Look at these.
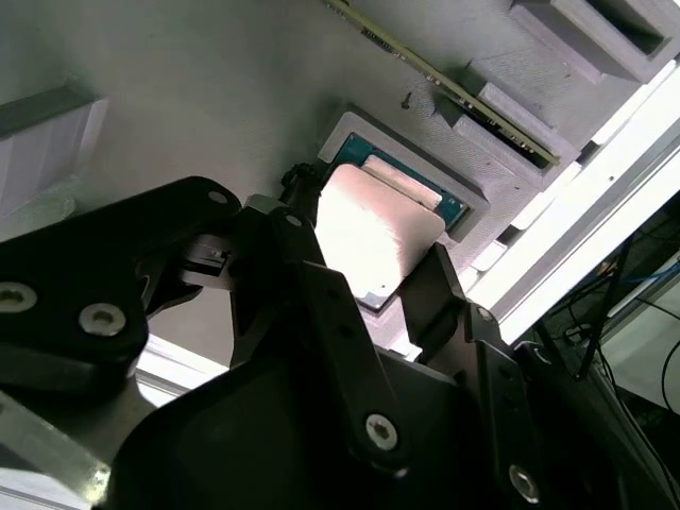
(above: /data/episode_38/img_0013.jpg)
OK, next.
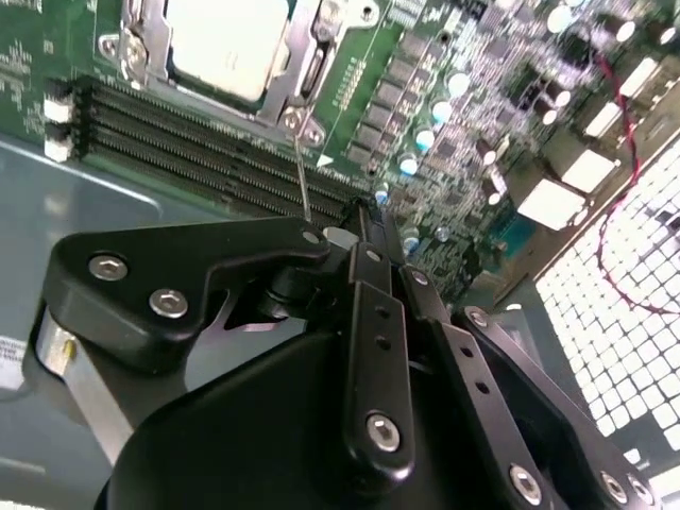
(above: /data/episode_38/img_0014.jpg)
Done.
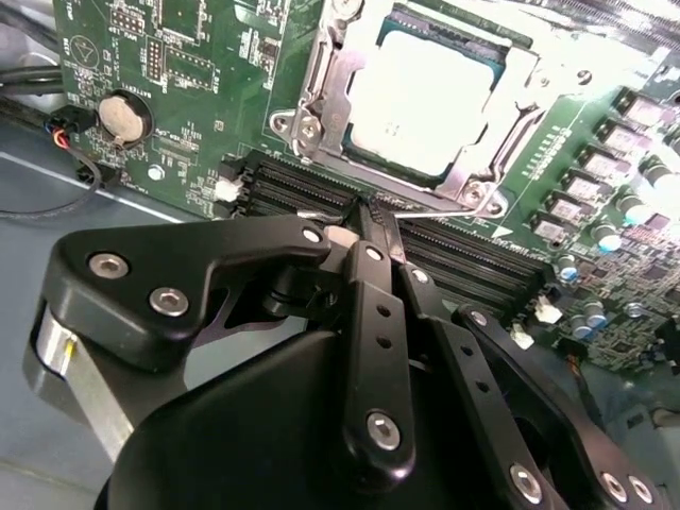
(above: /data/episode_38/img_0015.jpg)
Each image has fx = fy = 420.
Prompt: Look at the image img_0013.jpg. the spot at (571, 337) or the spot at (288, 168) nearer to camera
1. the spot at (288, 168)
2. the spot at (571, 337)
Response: 1

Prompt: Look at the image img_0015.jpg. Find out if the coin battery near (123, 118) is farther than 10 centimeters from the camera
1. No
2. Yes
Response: 2

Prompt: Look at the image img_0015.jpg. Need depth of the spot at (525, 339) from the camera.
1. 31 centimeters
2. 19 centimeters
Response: 2

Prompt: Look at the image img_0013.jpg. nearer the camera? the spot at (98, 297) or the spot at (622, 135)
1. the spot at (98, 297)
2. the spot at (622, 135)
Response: 1

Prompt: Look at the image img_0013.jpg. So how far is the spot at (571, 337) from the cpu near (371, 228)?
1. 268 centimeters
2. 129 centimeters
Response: 2

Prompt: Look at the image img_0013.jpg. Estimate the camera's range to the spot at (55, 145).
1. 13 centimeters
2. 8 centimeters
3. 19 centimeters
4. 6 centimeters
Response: 1

